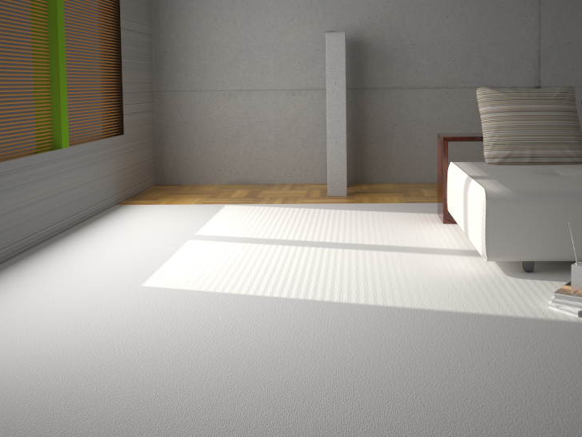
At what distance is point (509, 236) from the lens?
4210 mm

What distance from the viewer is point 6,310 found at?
12.8 ft

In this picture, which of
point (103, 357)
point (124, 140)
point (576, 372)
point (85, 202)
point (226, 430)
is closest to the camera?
point (226, 430)

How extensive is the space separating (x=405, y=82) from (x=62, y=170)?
13.1 feet

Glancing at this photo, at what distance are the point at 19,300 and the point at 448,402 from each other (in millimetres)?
2492

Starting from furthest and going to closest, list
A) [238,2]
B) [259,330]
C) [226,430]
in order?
[238,2]
[259,330]
[226,430]

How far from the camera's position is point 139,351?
128 inches

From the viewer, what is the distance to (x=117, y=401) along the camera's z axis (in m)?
2.77

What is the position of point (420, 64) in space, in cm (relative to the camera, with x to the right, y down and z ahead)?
(147, -174, 792)

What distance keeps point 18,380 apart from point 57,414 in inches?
15.6

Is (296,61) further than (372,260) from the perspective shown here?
Yes

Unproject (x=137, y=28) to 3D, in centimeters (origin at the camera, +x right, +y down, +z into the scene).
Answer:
(-166, -204, 760)

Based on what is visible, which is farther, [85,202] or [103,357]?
[85,202]

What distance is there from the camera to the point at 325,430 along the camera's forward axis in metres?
2.49

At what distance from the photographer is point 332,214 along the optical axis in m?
6.33

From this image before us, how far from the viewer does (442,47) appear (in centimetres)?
786

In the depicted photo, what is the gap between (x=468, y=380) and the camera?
9.34ft

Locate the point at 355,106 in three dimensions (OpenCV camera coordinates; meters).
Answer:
(0.73, -1.29, 8.08)

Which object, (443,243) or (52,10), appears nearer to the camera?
(443,243)

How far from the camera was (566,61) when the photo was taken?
25.5ft

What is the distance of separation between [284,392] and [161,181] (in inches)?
234

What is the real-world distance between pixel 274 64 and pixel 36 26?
3.20m

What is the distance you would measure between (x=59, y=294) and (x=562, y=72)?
605 cm
